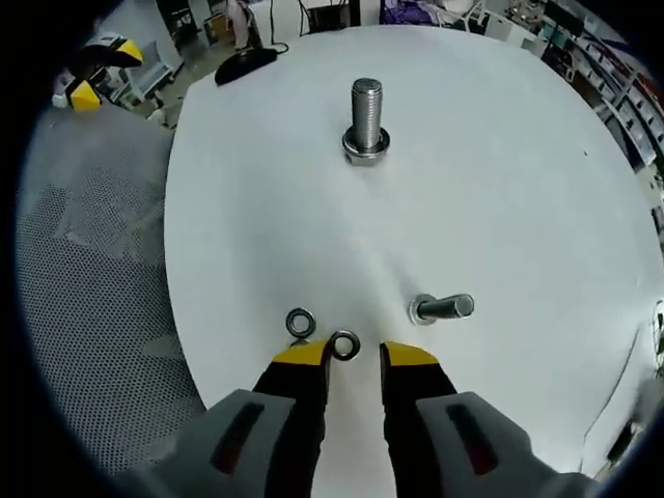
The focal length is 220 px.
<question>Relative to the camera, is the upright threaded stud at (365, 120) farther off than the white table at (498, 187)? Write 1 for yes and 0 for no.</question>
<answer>0</answer>
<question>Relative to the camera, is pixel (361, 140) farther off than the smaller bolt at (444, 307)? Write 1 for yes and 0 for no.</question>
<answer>1</answer>
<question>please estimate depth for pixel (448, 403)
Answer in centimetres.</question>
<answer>It's roughly 5.2 cm from the lens.</answer>
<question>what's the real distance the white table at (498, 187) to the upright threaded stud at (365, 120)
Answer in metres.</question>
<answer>I get 0.126 m.</answer>
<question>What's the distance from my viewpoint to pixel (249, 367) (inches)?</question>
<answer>The camera is 4.8 in from pixel (249, 367).</answer>
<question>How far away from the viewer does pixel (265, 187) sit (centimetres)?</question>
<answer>Depth: 16.3 cm.</answer>
